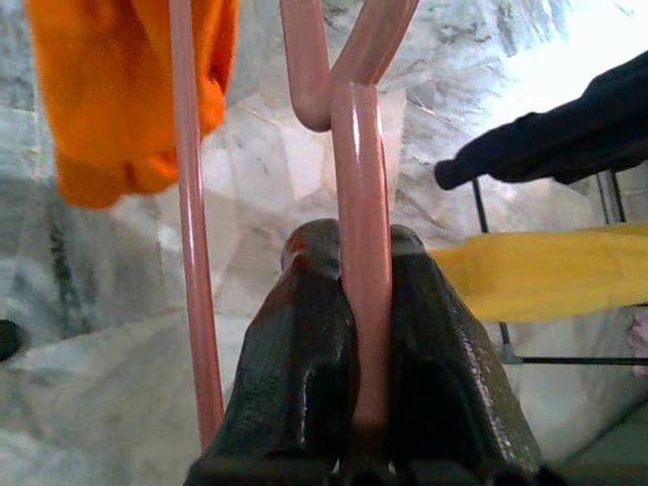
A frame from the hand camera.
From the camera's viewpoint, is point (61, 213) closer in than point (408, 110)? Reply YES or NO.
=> YES.
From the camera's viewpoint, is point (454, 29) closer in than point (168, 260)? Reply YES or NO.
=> NO.
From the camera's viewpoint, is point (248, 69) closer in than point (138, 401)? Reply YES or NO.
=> NO.
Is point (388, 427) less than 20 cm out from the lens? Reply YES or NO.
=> YES.
